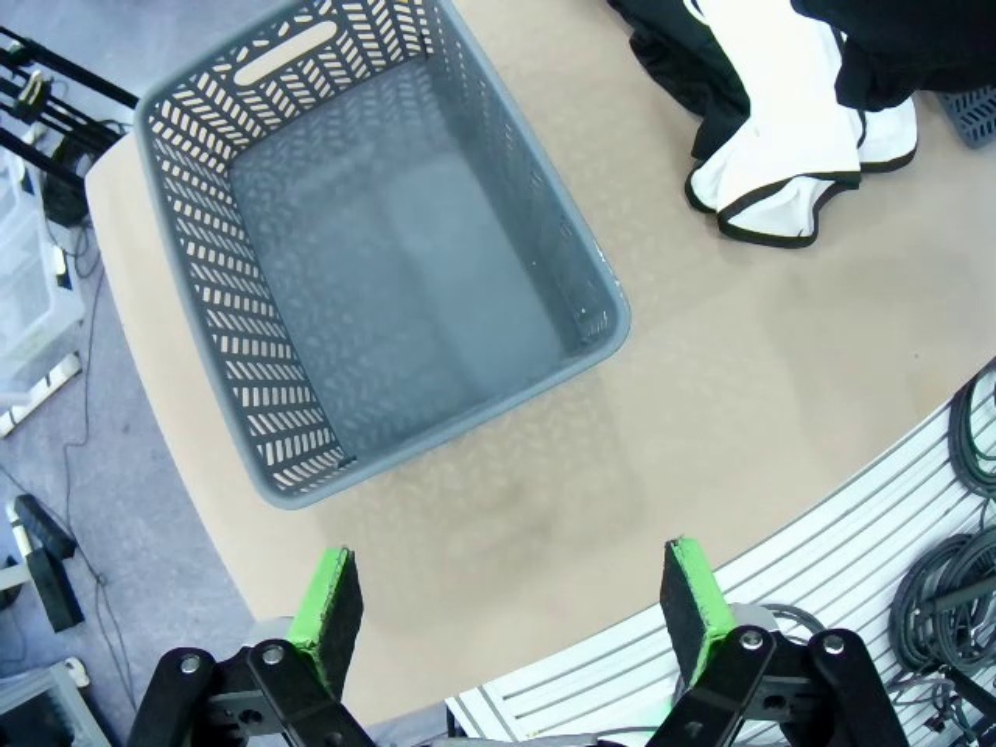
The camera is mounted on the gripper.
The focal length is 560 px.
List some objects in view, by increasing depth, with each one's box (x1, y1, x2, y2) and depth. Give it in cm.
- white and black garment: [686, 0, 917, 247]; 34.3 cm
- black cloth: [608, 0, 750, 160]; 37.5 cm
- gray plastic basket: [135, 0, 629, 507]; 41.2 cm
- coiled black cable: [948, 361, 996, 500]; 49.2 cm
- coiled black cable: [763, 602, 825, 633]; 51.4 cm
- white power strip: [0, 353, 82, 439]; 133.8 cm
- clear plastic bin: [0, 154, 84, 408]; 135.9 cm

